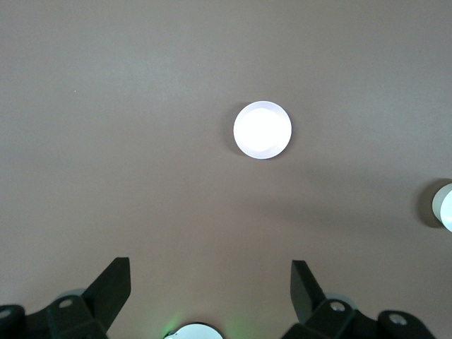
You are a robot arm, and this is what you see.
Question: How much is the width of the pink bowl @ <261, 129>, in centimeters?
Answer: 12.5

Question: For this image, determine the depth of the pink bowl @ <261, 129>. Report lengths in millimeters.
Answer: 606

